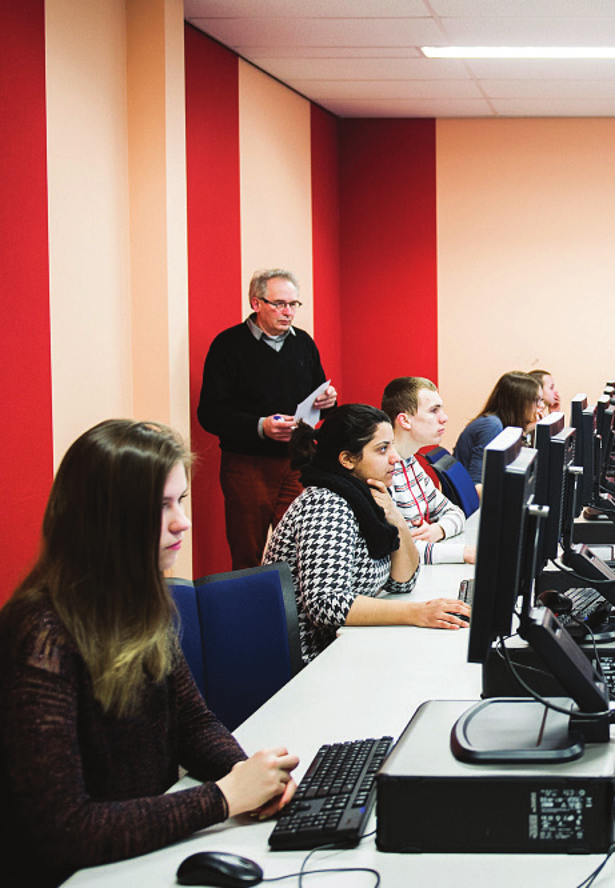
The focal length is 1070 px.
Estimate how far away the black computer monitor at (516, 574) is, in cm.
145.0
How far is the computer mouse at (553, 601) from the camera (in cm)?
212.9
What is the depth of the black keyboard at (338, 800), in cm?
152.5
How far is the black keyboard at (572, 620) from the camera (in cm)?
215.2
